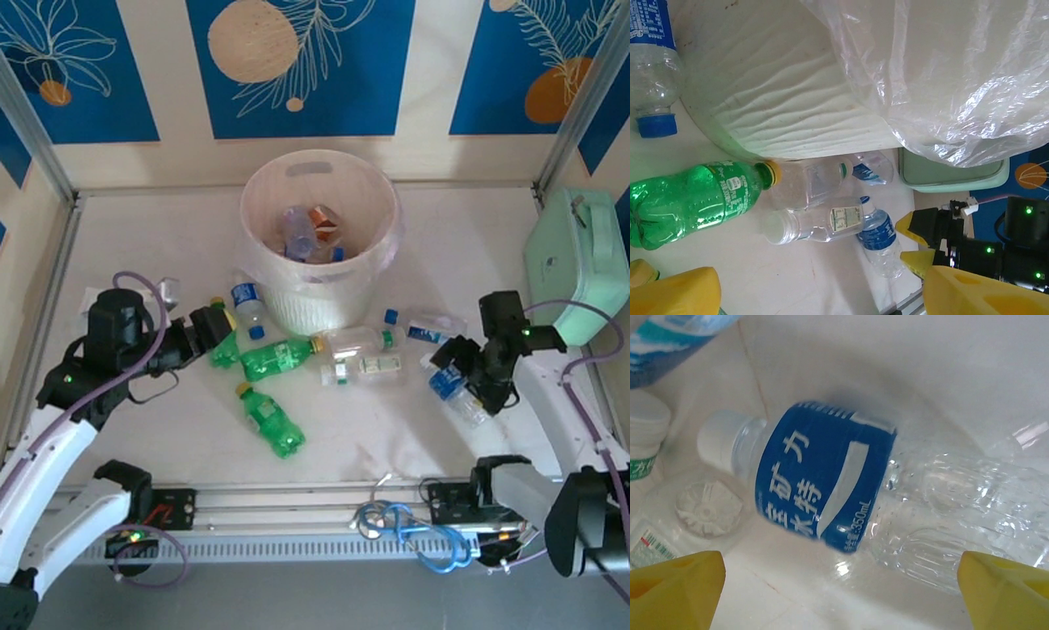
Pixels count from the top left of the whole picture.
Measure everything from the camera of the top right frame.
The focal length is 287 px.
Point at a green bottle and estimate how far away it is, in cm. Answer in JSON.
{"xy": [692, 200], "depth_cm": 23.6}
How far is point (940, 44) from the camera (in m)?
0.131
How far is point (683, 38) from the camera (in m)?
0.264
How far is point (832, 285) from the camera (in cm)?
45.4
